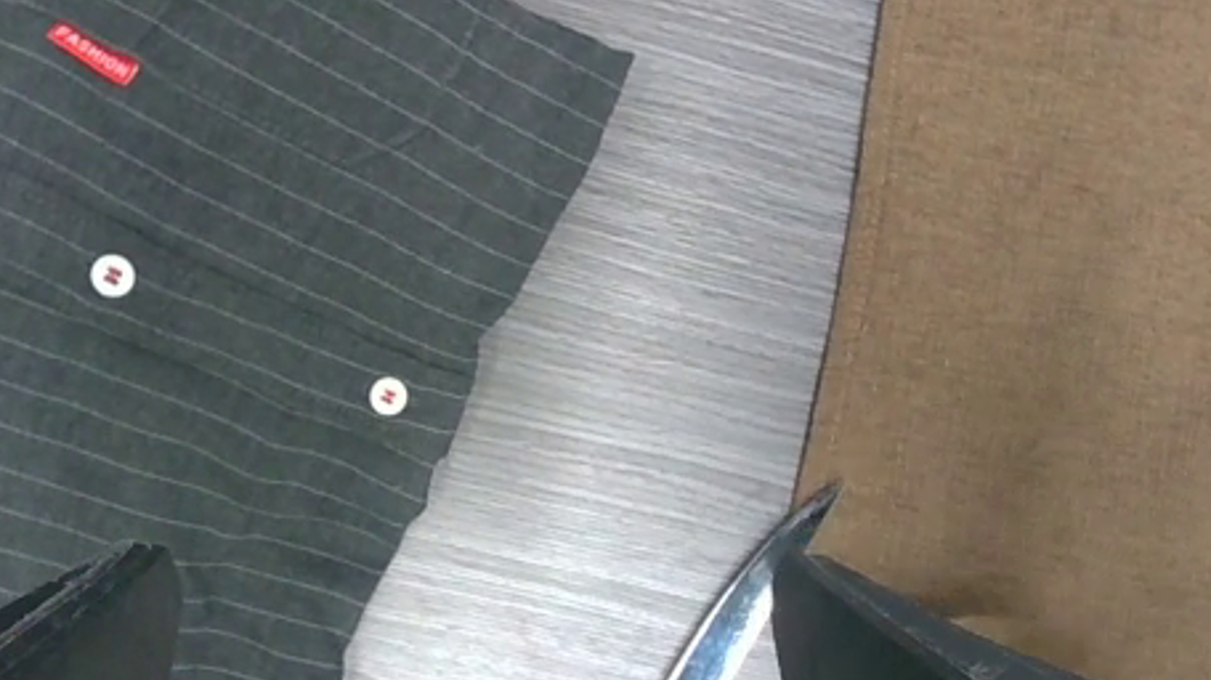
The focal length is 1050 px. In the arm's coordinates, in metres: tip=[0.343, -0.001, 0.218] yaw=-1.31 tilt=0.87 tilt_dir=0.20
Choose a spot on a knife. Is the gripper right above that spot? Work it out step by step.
Knife: pixel (710, 662)
Spot straight below the gripper: (435, 497)
Error right in the image ≈ 0.095 m
Error up in the image ≈ -0.059 m
Image right, in the arm's axes = (cos(yaw), sin(yaw)) = (cos(-1.31), sin(-1.31)) = (0.258, -0.966)
Image up, in the arm's axes = (-sin(yaw), cos(yaw)) = (0.966, 0.258)
Move = error right × image right + error up × image up = 0.095 × (0.258, -0.966) + (-0.059) × (0.966, 0.258) = (-0.032, -0.107) m
New position = tip + move = (0.343, -0.001) + (-0.032, -0.107) = (0.311, -0.108) m
Length of the move = √((-0.032)² + (-0.107)²) = 0.112 m
Lined up (within 0.02 m)? 0.112 ≥ 0.02, so no
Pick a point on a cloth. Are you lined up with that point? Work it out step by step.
Cloth: pixel (96, 176)
Spot straight below the gripper: (435, 497)
Error right in the image ≈ -0.094 m
Error up in the image ≈ 0.091 m
Image right, in the arm's axes = (cos(yaw), sin(yaw)) = (cos(-1.31), sin(-1.31)) = (0.258, -0.966)
Image up, in the arm's axes = (-sin(yaw), cos(yaw)) = (0.966, 0.258)
Move = error right × image right + error up × image up = -0.094 × (0.258, -0.966) + 0.091 × (0.966, 0.258) = (0.064, 0.114) m
New position = tip + move = (0.343, -0.001) + (0.064, 0.114) = (0.407, 0.113) m
Length of the move = √(0.064² + 0.114²) = 0.131 m
Lined up (within 0.02 m)? 0.131 ≥ 0.02, so no
